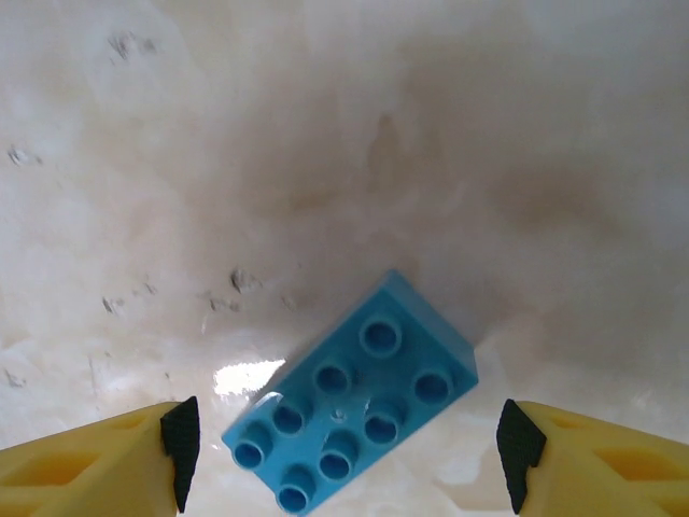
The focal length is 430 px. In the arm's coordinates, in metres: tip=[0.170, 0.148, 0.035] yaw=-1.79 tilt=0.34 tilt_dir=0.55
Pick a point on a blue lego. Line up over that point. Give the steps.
Blue lego: pixel (355, 393)
Spot straight below the gripper: (356, 402)
Offset right in the picture ≈ 0.001 m
Offset up in the picture ≈ 0.002 m
Picture right, in the arm's axes = (cos(yaw), sin(yaw)) = (cos(-1.79), sin(-1.79)) = (-0.217, -0.976)
Picture up, in the arm's axes = (-sin(yaw), cos(yaw)) = (0.976, -0.217)
Move = offset right · picture right + offset up · picture up = 0.001 · (-0.217, -0.976) + 0.002 · (0.976, -0.217) = (0.002, -0.001) m
Target = tip + move = (0.170, 0.148) + (0.002, -0.001) = (0.172, 0.147) m
Length of the move = √(0.002² + (-0.001)²) = 0.002 m
Already lined up (within 0.02 m)? 0.002 < 0.02, so yes
